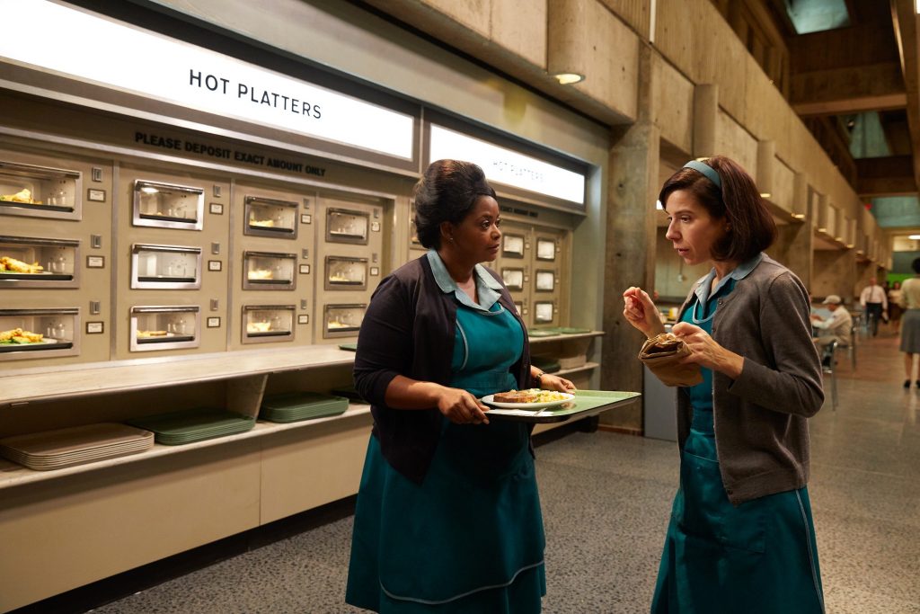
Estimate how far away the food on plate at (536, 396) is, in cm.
188.4
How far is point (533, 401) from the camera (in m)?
1.811
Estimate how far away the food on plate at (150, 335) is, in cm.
375.8
